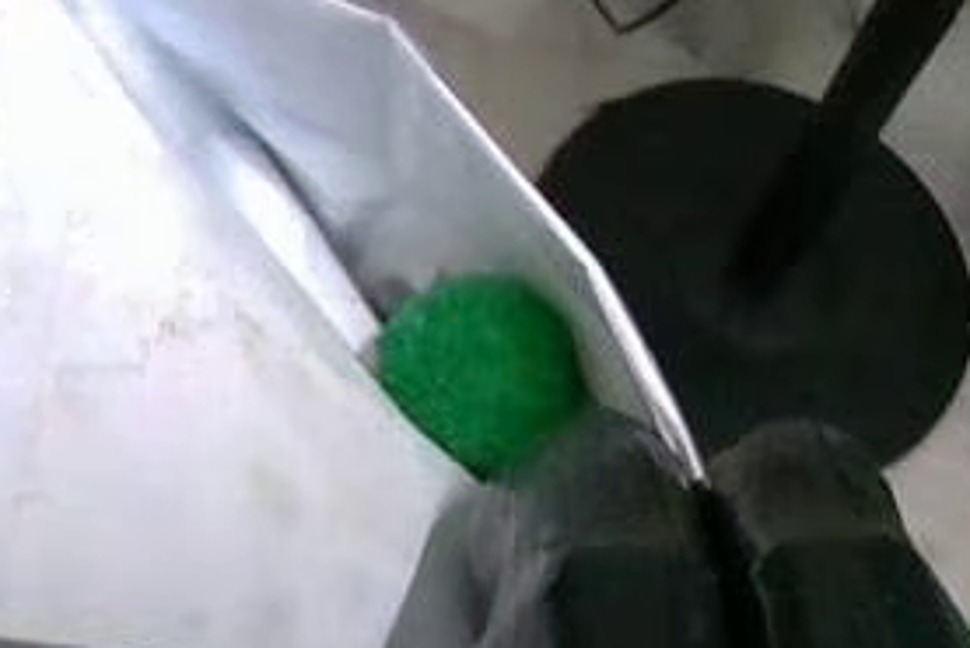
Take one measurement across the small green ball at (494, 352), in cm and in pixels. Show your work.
True size ≈ 1.5 cm
Edge pixels: (414, 426), (551, 301)
Size in pixels = √((551 − 414)² + (426 − 301)²) = 185 px
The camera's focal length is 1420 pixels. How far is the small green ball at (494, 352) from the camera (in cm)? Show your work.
Distance = focal length × true size ÷ size in pixels = 1420 × 1.5 ÷ 185 = 11.5 cm
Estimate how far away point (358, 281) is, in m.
0.125
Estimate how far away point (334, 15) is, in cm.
12.1
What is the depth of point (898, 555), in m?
0.075
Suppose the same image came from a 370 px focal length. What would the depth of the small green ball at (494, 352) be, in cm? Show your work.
Distance = focal length × true size ÷ size in pixels = 370 × 1.5 ÷ 185 = 3.0 cm
